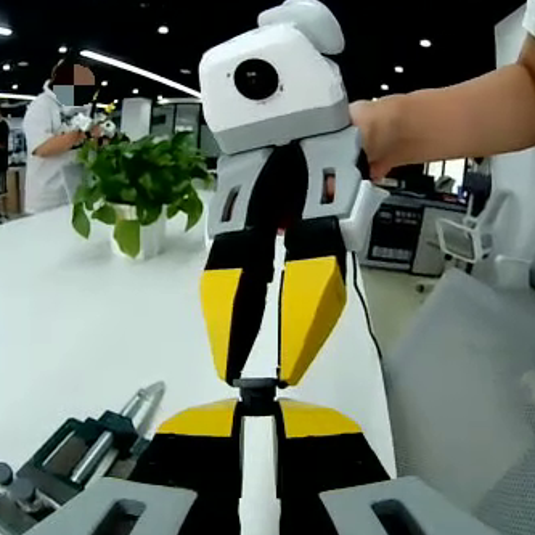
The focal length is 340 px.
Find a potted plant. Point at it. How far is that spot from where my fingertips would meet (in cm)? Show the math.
Where the fingertips would meet: pixel (259, 416), depth ~ 11.6 cm
Potted plant: pixel (137, 185), depth ~ 69.3 cm
Ahead = object depth - fingertip depth = 69.3 - 11.6 = 57.7 cm
Right of the fingertips ~ -24.5 cm
Down from the fingertips ~ -21.2 cm
Total distance = sqrt(ahead**2 + right**2 + down**2) = sqrt(57.7**2 + (-24.5)**2 + (-21.2)**2) = 66.2 cm
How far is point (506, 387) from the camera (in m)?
0.220
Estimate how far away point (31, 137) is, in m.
1.307
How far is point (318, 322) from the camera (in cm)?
12.7
